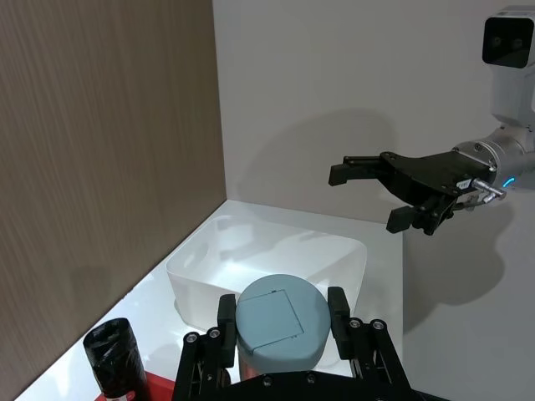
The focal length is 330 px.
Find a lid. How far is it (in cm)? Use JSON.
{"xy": [279, 322], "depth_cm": 17.0}
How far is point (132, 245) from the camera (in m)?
0.630
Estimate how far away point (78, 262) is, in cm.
51.9
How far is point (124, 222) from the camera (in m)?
0.605
